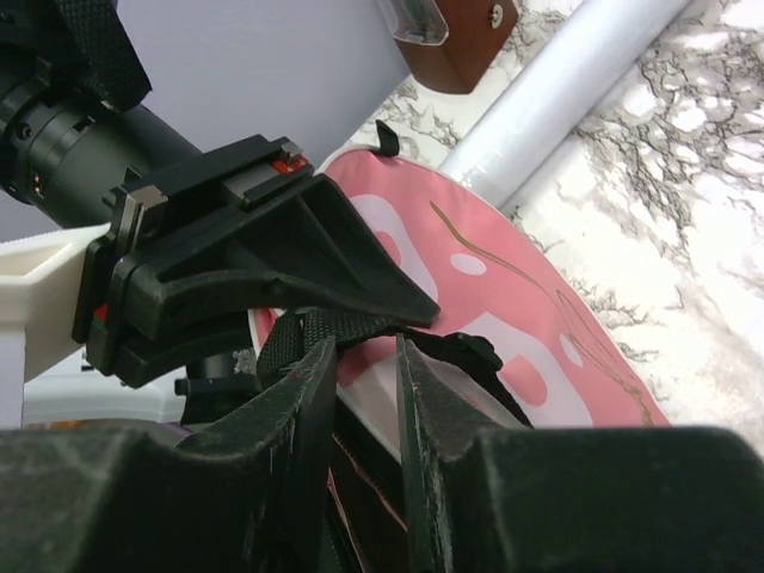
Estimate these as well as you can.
Question: Left or right: which way must the jaws travel to line up with the small brown wedge-shaped box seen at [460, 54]? Reply in plain English.
Answer: The small brown wedge-shaped box is positioned to the gripper's right.

Question: Left or right: which way must the jaws travel to line up with the white tube? Reply in plain English.
Answer: The white tube is positioned to the gripper's right.

Question: What's the along-axis gap between the gripper tips and the small brown wedge-shaped box? (in inches) Reply in plain English.
Answer: Counting only the direction the gripper points, the small brown wedge-shaped box is ahead of the jaw tips by 15.8 in.

Question: Ignoring left-right and up-down, how far ahead of the fingers along the approach axis is the white tube? (in inches) Reply in plain English.
Answer: Projected onto the approach axis, the distance from the fingertips to the white tube comes to 11.2 in.

